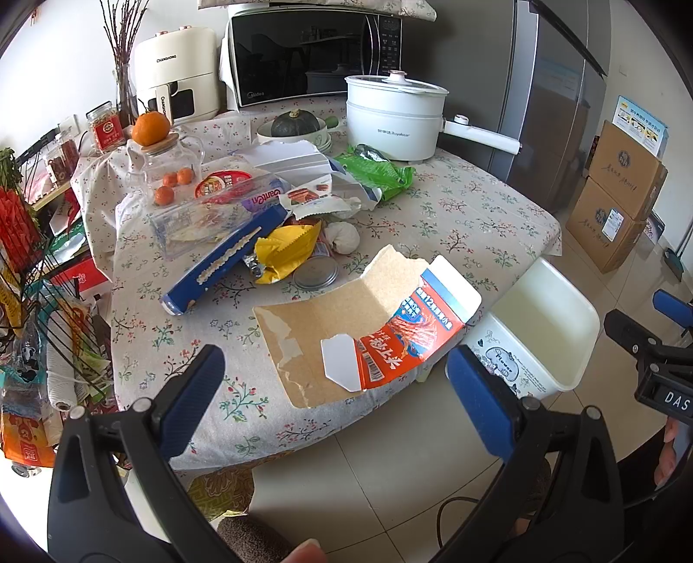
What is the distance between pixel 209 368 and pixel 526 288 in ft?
1.913

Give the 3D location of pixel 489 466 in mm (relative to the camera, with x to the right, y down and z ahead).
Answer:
(326, 409, 380)

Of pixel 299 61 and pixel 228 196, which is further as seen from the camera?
pixel 299 61

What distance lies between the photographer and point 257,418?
0.203 meters

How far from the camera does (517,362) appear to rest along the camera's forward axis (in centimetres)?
31.3

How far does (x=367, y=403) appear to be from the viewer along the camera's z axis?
0.248 metres

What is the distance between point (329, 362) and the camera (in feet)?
0.717

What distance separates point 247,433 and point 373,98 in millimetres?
568

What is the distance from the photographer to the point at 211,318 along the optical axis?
276mm

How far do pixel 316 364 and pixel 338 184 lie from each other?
243 millimetres

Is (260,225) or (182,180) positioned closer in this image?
(260,225)

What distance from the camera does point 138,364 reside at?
225 mm

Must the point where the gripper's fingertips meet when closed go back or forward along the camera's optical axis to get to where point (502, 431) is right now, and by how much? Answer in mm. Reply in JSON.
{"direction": "back", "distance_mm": 72}

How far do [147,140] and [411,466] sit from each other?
2.640ft

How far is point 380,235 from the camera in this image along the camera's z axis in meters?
0.375

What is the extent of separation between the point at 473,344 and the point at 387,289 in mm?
232

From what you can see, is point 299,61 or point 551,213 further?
point 551,213

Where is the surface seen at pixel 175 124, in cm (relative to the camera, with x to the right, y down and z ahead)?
(-41.1, -38.1, 51.7)

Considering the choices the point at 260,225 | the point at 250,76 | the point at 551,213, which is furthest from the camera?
the point at 551,213

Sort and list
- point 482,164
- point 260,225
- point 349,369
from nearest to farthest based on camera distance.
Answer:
point 349,369, point 260,225, point 482,164

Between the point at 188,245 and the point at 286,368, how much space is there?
255 mm

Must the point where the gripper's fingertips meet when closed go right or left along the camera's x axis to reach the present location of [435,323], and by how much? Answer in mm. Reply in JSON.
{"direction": "right", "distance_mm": 97}

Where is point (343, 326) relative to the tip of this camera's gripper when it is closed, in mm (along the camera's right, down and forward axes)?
(9, 20, 141)

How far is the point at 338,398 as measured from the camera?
20.7 cm

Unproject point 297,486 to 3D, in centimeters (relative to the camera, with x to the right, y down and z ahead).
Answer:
(-7.2, 40.7, 38.3)

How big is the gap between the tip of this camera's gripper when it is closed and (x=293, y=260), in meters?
0.149

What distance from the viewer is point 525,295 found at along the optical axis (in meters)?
0.464
